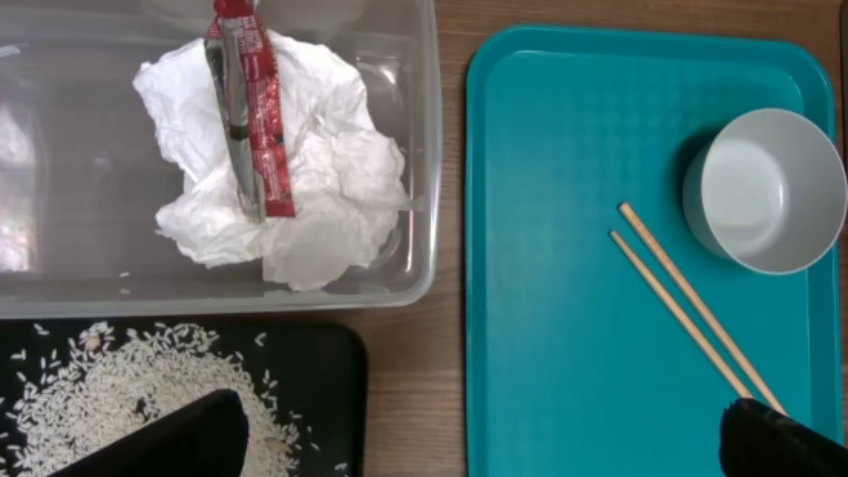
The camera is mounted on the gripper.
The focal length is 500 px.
Q1. The red wrapper — how much sideways and how much up or down to line up?
(A) left by 5.0 inches; up by 2.8 inches (B) right by 5.0 inches; down by 2.8 inches (C) right by 5.0 inches; up by 2.8 inches (D) left by 5.0 inches; down by 2.8 inches
A1. A

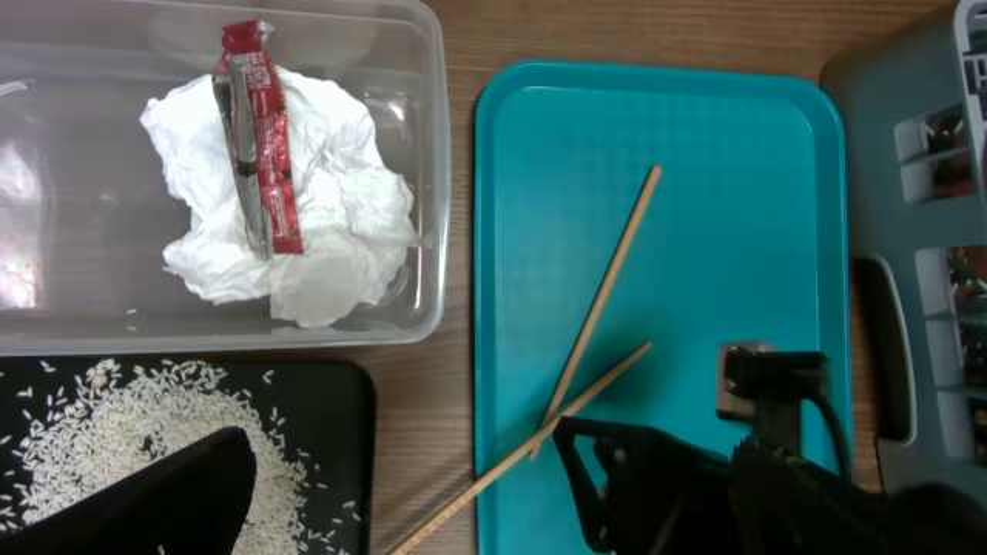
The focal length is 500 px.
Q2. The red wrapper — how much sideways and how much up or down to line up?
(A) left by 5.0 inches; up by 2.8 inches (B) right by 5.0 inches; down by 2.8 inches (C) right by 5.0 inches; up by 2.8 inches (D) left by 5.0 inches; down by 2.8 inches
A2. A

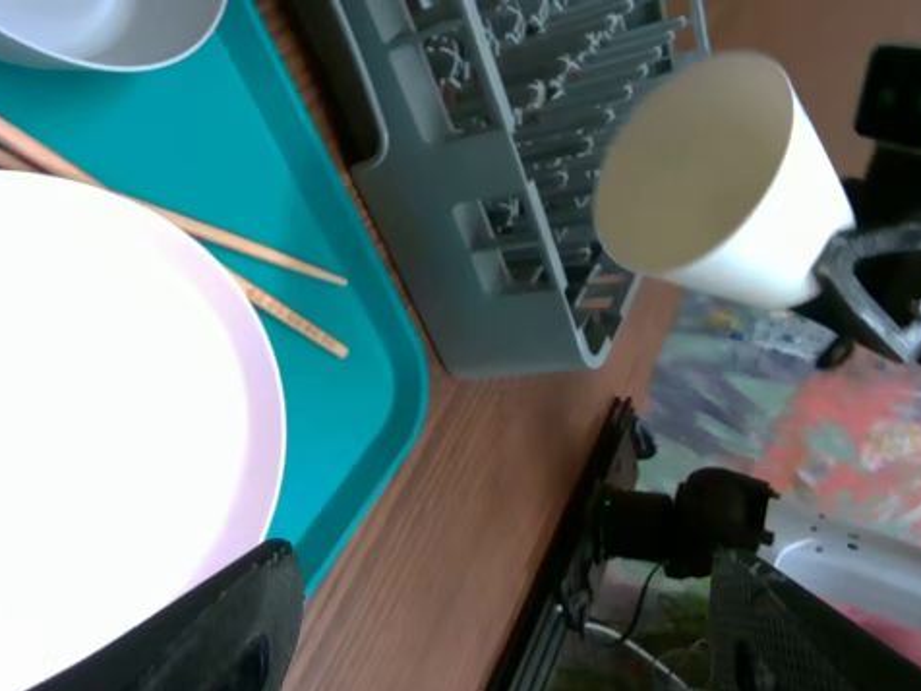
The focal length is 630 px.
Q3. The cup near (720, 200) — how much sideways and how much up or down to line up?
(A) right by 2.7 inches; down by 1.0 inches (B) left by 2.7 inches; up by 1.0 inches (C) right by 2.7 inches; up by 1.0 inches (D) left by 2.7 inches; down by 1.0 inches
A3. C

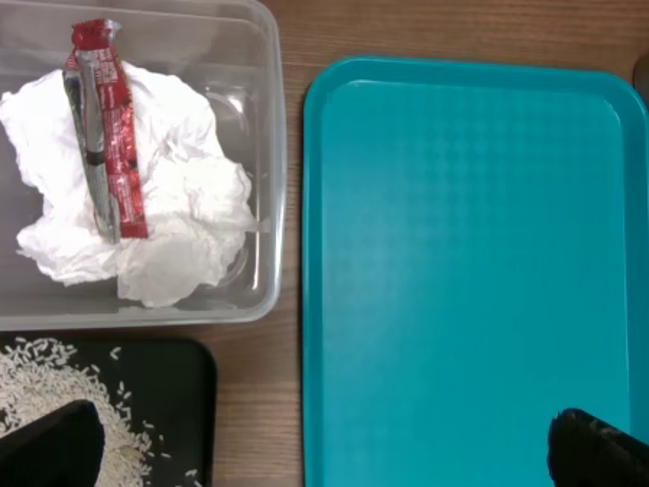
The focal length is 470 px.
Q4. The red wrapper — how much sideways and how much up or down to line up?
(A) left by 4.9 inches; down by 2.4 inches (B) right by 4.9 inches; down by 2.4 inches (C) right by 4.9 inches; up by 2.4 inches (D) left by 4.9 inches; up by 2.4 inches
A4. D

